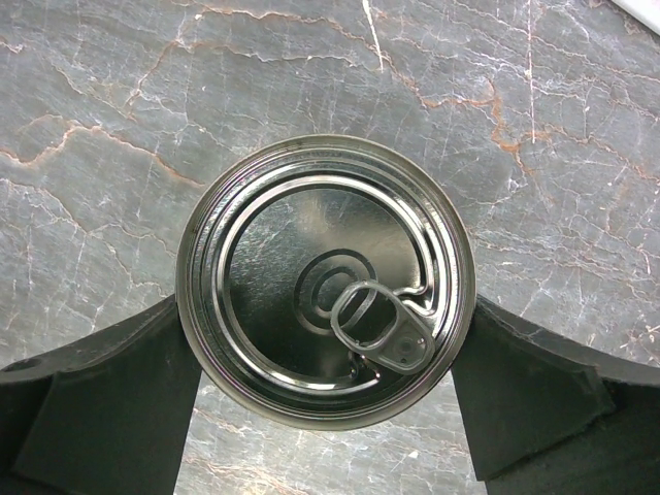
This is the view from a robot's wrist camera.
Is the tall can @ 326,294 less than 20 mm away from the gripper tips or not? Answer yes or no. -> no
